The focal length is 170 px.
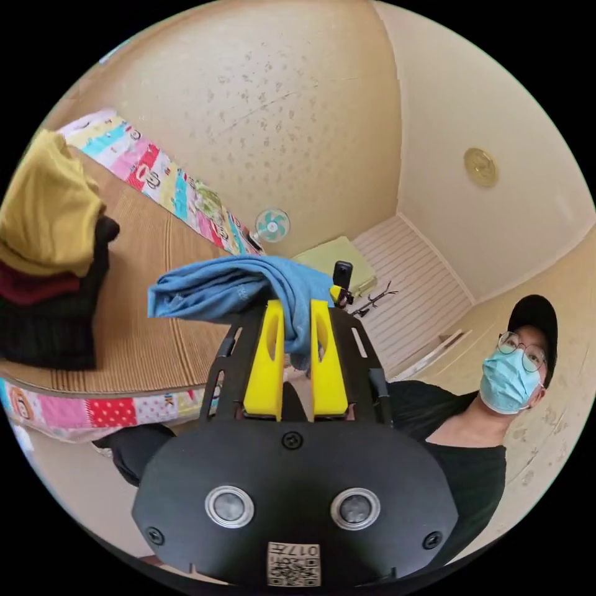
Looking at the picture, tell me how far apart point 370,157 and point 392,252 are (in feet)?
5.261

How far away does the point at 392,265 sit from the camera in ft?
8.752

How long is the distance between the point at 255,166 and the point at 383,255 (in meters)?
2.365

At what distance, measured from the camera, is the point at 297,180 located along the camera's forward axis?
5.276 ft

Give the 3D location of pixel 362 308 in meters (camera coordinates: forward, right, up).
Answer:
(2.635, 0.946, -0.050)

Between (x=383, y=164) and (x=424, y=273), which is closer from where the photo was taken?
(x=383, y=164)

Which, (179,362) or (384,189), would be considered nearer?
(179,362)

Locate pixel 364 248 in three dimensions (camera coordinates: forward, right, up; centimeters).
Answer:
(283.0, 108.3, 97.4)

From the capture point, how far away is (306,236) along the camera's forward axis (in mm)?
2382

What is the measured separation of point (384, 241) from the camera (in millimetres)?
2768

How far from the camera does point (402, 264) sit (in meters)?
2.626

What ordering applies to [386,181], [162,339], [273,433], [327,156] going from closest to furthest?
[273,433] < [162,339] < [327,156] < [386,181]

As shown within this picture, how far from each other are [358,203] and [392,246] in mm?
1017

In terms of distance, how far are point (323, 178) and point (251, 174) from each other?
0.844 metres

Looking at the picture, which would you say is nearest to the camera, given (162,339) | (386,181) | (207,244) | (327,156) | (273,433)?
(273,433)

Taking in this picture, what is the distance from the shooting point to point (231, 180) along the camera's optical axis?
4.304 ft

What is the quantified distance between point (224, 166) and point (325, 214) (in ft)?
4.687

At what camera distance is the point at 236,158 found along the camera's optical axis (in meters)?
1.153

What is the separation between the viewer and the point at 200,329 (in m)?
0.606

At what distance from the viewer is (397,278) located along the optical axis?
8.562ft

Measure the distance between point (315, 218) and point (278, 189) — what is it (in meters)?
0.696

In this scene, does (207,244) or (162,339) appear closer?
(162,339)

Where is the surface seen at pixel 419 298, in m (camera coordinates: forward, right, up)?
(2.460, 1.906, 0.108)
